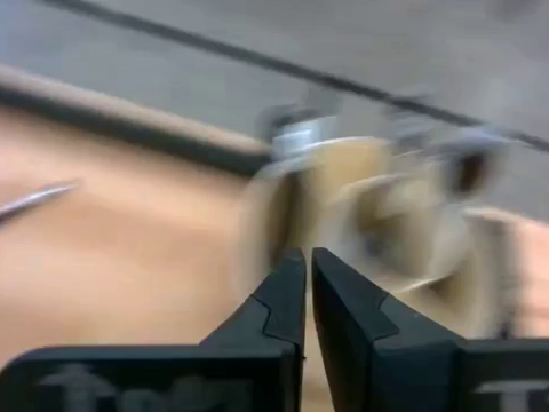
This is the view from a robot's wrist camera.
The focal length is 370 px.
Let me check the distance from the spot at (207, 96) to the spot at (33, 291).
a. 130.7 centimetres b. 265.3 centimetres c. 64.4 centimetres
a. 130.7 centimetres
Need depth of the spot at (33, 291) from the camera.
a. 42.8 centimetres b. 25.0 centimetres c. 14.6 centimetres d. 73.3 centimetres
b. 25.0 centimetres
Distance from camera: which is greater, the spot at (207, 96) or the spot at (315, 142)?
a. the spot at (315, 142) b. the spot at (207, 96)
b. the spot at (207, 96)
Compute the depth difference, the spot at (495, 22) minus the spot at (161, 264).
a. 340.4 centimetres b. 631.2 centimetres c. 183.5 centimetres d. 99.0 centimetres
c. 183.5 centimetres
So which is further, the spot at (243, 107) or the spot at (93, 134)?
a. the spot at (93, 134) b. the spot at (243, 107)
b. the spot at (243, 107)
